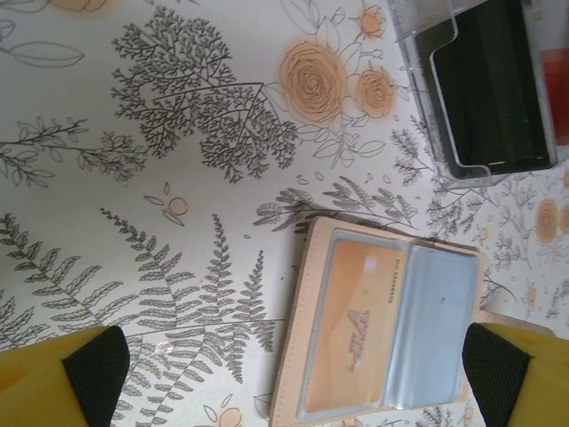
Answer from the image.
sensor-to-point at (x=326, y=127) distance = 7.0in
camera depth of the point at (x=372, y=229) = 7.3in
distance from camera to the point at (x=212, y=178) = 5.9in
